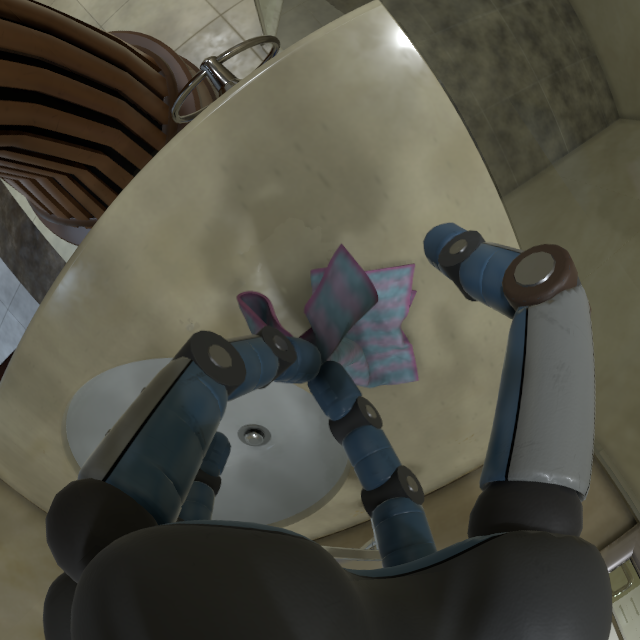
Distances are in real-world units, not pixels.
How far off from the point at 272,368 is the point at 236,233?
175mm

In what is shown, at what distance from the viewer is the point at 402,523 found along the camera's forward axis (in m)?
0.11

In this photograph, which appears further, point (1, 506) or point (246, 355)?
point (1, 506)

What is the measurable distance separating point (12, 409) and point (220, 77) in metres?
0.54

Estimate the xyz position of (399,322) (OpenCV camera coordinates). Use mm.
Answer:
(74, 2, 303)

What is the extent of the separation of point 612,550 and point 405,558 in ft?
1.31

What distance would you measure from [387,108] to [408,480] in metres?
0.26

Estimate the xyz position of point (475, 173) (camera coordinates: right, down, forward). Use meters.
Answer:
(0.136, -0.129, 0.251)

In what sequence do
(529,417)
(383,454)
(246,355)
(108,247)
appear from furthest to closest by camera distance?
(108,247)
(383,454)
(246,355)
(529,417)

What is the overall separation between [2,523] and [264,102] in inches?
36.49

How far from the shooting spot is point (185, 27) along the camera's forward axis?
27.07 inches

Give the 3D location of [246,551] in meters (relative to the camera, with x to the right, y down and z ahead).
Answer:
(-0.007, 0.023, 0.028)

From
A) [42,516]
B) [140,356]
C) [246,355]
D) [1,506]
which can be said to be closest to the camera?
[246,355]

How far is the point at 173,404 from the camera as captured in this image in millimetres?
71

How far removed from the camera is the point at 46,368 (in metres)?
0.32

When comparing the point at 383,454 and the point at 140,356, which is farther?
the point at 140,356

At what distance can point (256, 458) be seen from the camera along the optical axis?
0.65 metres

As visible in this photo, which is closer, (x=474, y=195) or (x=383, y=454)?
(x=383, y=454)

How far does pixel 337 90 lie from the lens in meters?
0.21

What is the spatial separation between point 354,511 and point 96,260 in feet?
1.71

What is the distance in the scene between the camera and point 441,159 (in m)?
0.24

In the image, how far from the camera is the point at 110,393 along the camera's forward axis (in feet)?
1.62

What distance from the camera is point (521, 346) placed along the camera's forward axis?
6.4cm
